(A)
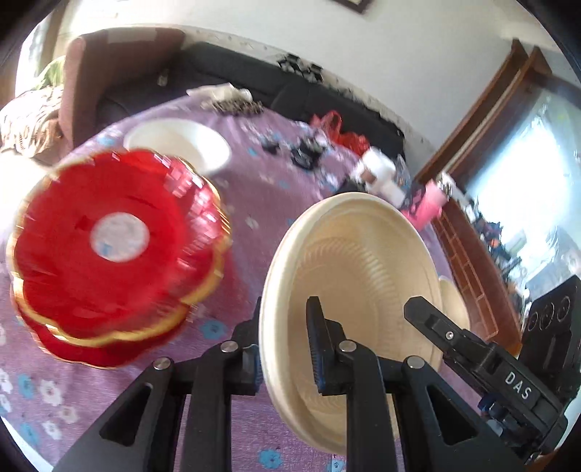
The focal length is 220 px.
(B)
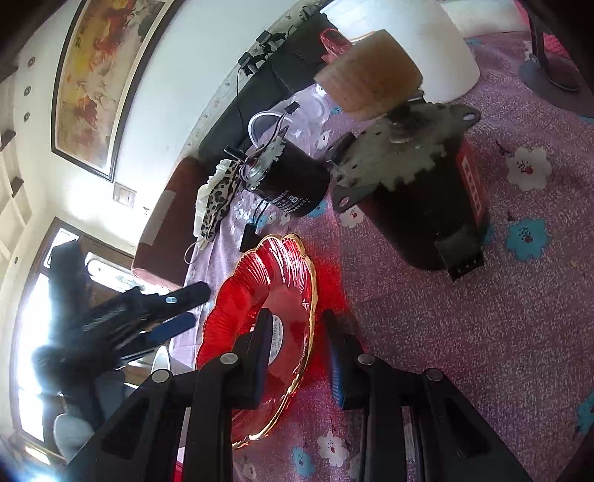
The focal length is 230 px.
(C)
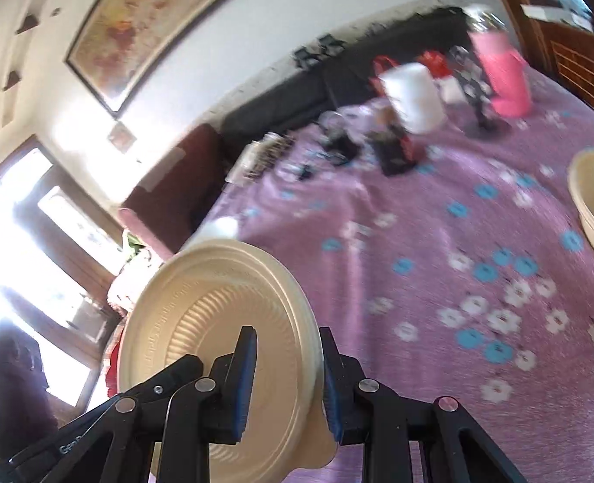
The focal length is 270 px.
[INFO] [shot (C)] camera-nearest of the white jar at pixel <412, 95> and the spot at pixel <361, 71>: the white jar at pixel <412, 95>
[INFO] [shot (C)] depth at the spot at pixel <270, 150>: 0.670 metres
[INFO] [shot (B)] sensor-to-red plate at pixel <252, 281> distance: 0.201 metres
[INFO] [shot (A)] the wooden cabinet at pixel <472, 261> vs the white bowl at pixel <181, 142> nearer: the white bowl
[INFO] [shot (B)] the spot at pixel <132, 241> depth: 2.591 metres
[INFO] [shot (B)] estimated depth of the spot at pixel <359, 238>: 0.139 metres
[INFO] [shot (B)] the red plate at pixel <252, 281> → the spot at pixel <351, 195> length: 0.145 metres
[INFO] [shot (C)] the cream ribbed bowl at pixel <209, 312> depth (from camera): 0.168 metres
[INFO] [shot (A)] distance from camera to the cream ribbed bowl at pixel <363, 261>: 0.151 metres
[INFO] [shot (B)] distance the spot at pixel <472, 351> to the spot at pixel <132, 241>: 3.420 metres
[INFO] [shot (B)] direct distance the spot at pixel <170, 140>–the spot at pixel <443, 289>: 1.946 metres
